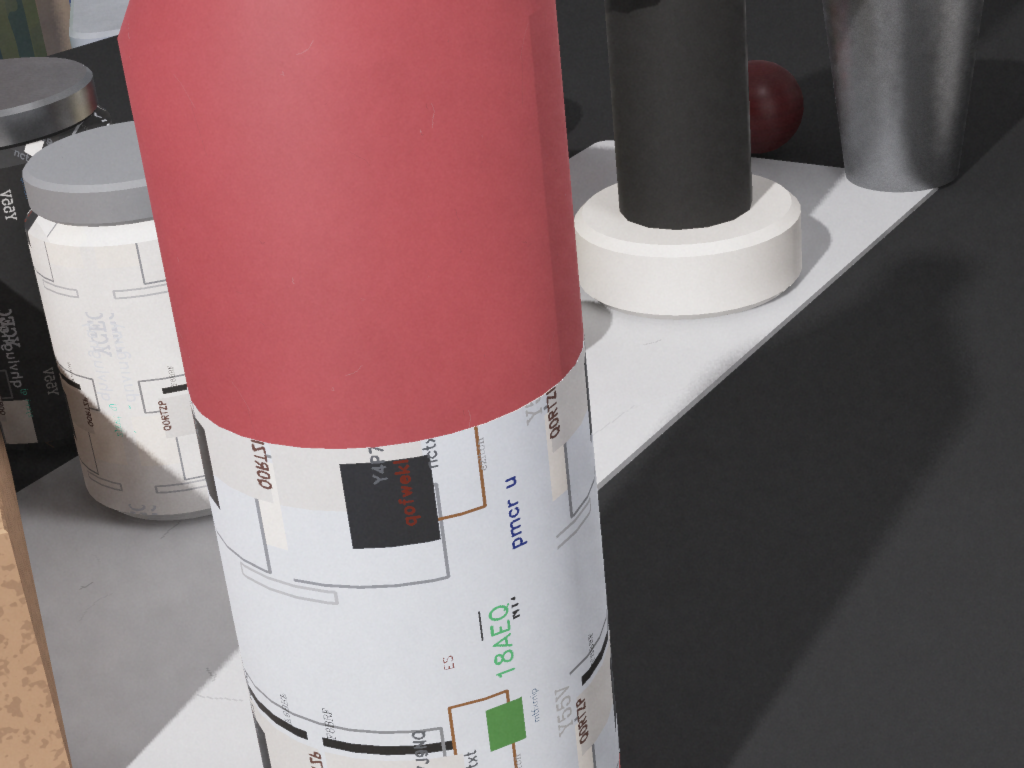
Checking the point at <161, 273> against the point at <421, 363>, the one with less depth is the point at <421, 363>.
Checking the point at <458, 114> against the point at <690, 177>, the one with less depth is the point at <458, 114>.
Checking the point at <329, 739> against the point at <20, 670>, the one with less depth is the point at <329, 739>.
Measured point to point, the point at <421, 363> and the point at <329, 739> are 9.6 cm apart.
